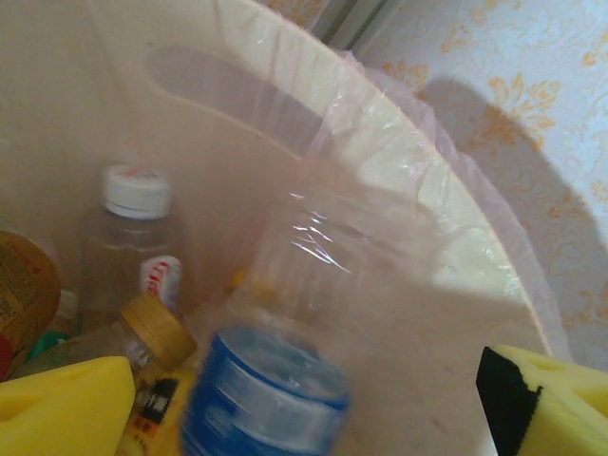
Within the frame, could more equal-width items be lined up side by side to the left of the bottle at (129, 237) than to its right? no
Would tapping the white cap at (136, 190) from the left move it closer to the middle of the image? yes
